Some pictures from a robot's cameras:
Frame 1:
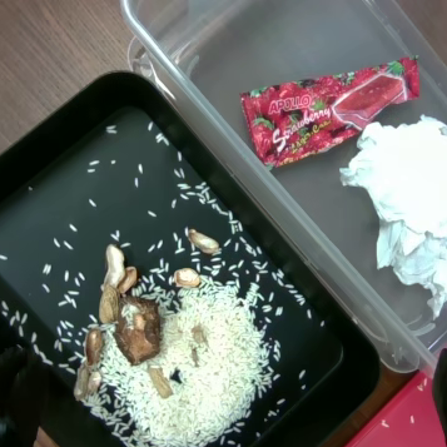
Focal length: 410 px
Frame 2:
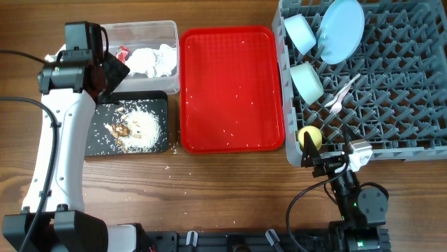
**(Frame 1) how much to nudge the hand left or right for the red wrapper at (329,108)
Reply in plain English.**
My estimate is 6.6 cm to the right.

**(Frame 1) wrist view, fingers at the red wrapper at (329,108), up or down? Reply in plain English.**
Looks like up.

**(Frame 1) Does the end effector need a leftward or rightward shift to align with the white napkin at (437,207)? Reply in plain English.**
From what I can see, right.

